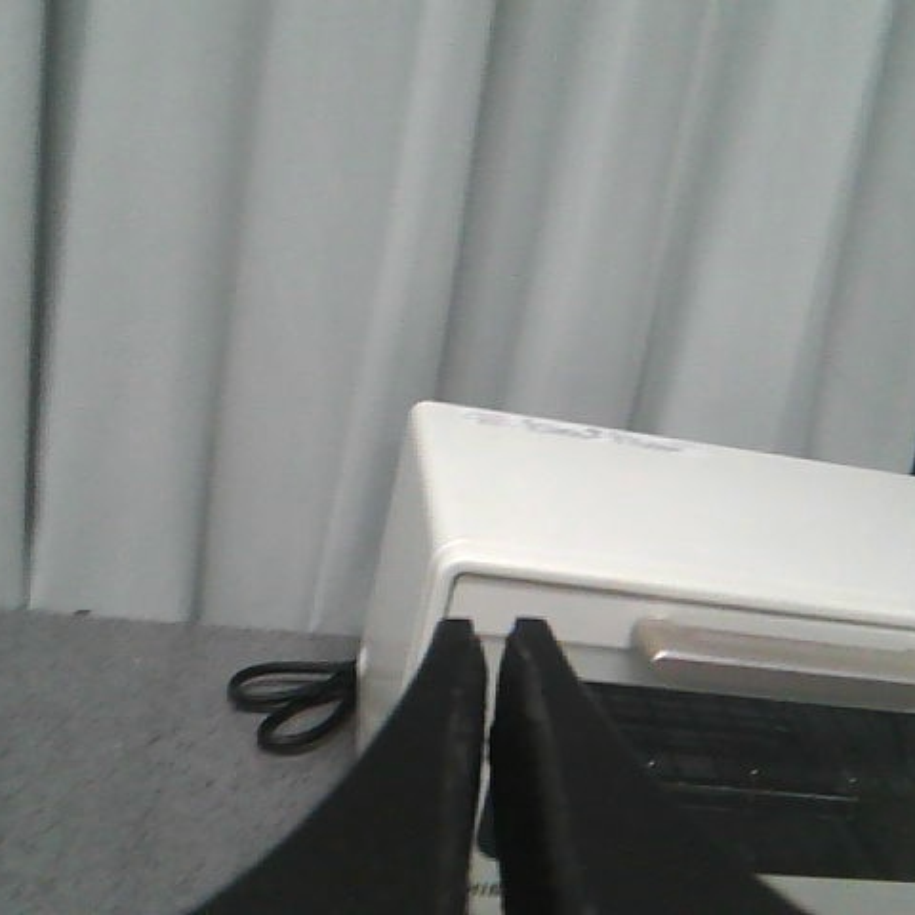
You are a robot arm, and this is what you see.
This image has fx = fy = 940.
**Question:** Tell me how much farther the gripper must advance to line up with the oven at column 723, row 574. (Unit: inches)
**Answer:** 9.4 inches more.

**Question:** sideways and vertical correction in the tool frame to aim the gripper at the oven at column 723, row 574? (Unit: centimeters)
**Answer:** The alignment correction needed for the oven at column 723, row 574 in the gripper's own frame is 9.6 centimeters to the right and 12.2 centimeters down.

